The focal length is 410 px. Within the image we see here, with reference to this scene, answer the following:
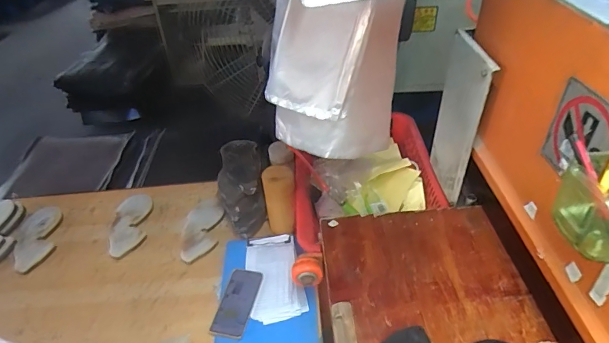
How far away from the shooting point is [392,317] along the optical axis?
27.11 inches

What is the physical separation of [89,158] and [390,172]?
1.741m

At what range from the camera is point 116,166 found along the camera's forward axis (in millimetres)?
2065

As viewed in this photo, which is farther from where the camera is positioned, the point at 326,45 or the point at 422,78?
the point at 422,78

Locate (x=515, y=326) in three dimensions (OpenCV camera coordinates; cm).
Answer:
(33.4, 24.6, 66.6)

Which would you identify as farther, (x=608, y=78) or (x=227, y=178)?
(x=227, y=178)

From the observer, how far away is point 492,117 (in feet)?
2.437

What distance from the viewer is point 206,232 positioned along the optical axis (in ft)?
3.634

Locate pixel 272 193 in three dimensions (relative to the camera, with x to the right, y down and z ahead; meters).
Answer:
(-0.081, 0.055, 1.018)

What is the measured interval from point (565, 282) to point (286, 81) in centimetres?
47.6

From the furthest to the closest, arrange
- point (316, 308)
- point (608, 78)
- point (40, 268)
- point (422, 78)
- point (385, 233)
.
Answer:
point (422, 78) > point (40, 268) > point (316, 308) > point (385, 233) > point (608, 78)

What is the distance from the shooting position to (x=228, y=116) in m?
2.189

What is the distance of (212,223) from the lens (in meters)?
1.155

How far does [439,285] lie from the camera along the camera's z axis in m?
0.732

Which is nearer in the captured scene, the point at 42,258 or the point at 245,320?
the point at 245,320

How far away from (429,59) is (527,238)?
83.8 centimetres

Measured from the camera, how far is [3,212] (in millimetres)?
1129

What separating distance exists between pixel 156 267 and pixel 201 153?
1400 mm

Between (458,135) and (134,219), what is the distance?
886 mm

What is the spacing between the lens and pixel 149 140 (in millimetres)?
2346

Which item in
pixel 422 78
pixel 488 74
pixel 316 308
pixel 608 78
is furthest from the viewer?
pixel 422 78

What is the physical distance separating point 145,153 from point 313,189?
1296 mm

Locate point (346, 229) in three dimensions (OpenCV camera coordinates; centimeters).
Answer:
(8.6, 11.8, 84.2)
